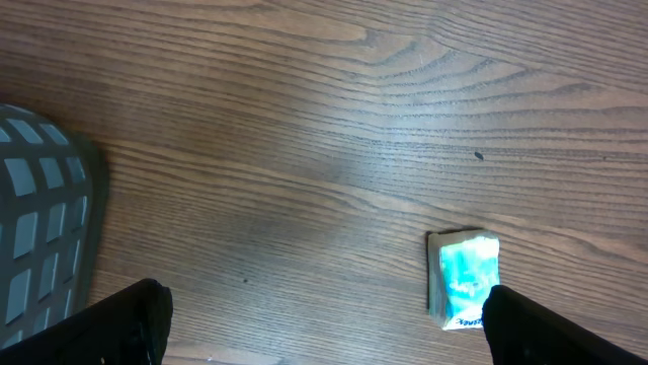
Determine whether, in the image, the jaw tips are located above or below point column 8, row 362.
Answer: above
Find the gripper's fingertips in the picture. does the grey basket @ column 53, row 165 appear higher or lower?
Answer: higher
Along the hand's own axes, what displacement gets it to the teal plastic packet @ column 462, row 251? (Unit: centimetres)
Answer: 10.4 right / 8.4 down / 13.1 forward
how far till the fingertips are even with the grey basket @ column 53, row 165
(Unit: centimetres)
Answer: 9.9
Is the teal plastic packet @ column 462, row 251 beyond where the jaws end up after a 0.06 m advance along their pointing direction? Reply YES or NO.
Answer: YES
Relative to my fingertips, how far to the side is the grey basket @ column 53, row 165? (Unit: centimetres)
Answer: 15.4 left
